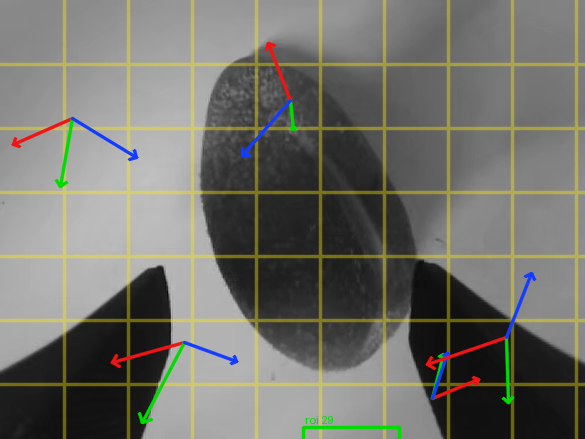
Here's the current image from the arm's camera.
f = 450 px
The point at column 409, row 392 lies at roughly 22.7 cm from the camera.
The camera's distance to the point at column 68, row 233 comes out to 20.6 cm.
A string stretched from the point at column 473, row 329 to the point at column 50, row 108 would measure 18.7 cm.
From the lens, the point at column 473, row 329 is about 8.6 cm away.
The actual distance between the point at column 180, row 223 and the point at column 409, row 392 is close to 14.1 cm.
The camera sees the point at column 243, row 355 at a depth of 22.4 cm.
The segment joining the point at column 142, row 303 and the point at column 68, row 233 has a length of 12.8 cm.
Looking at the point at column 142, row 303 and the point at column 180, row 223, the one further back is the point at column 180, row 223.
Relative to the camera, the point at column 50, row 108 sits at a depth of 19.4 cm.
